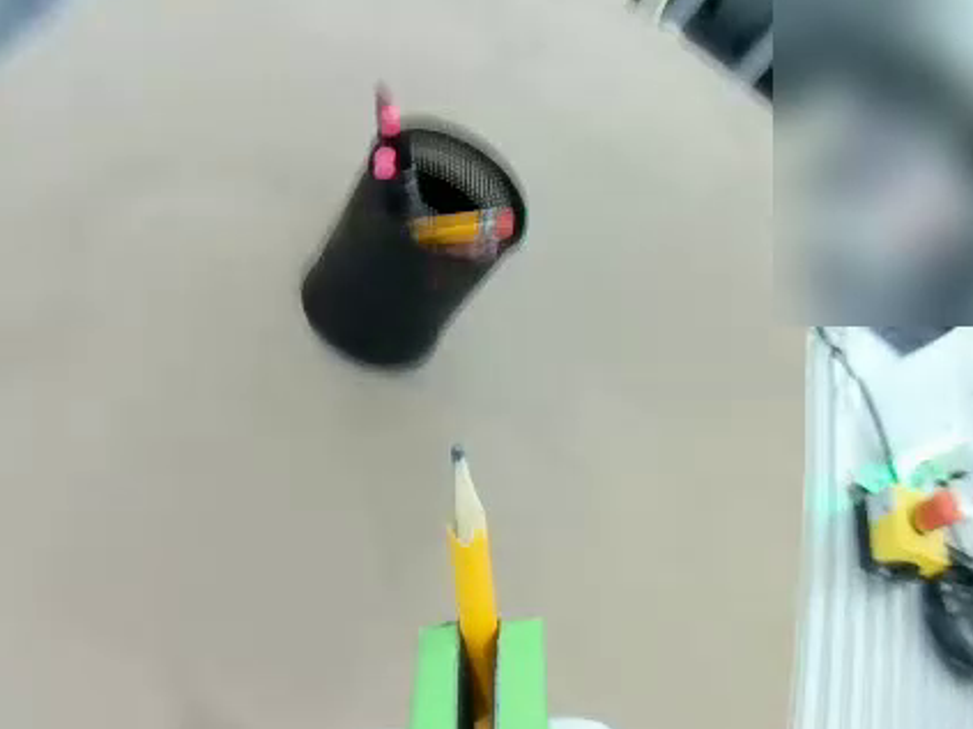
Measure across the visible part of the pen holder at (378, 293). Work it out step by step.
Physical size ≈ 12.7 cm
Edges: (327, 341), (484, 148)
Apparent size = √((484 - 327)² + (341 - 148)²) = 249 px
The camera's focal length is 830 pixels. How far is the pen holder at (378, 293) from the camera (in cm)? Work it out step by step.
Distance from the camera = focal length × physical size / apparent size = 830 × 12.7 / 249 = 42.3 cm
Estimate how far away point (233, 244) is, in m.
0.428
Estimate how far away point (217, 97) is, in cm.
46.5
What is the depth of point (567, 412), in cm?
48.7
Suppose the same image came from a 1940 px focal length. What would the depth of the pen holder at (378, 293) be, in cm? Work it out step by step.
Distance from the camera = focal length × physical size / apparent size = 1940 × 12.7 / 249 = 98.9 cm
